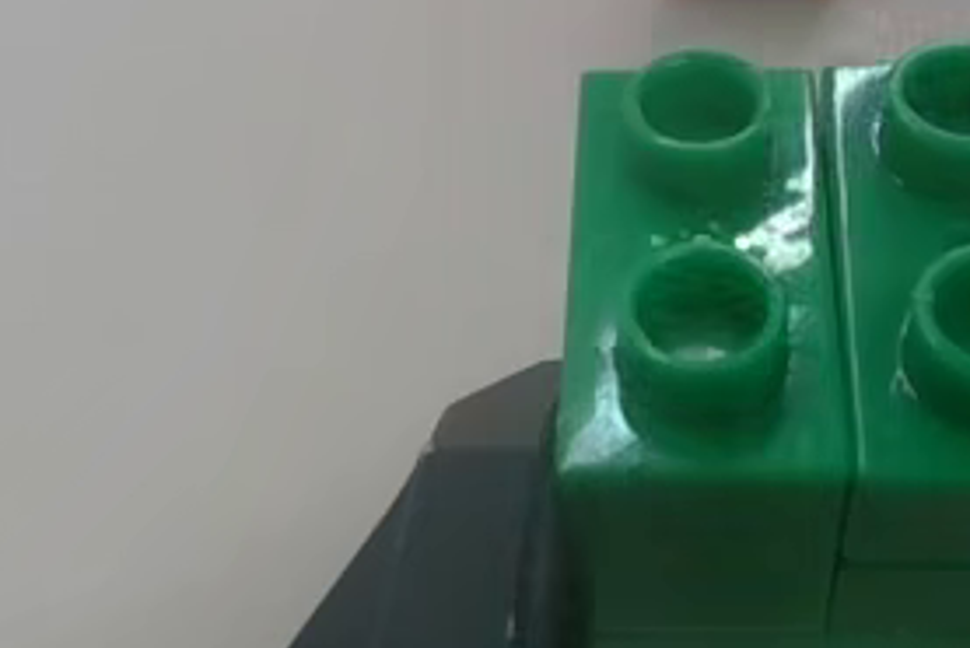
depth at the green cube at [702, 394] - 8 cm
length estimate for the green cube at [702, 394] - 4 cm
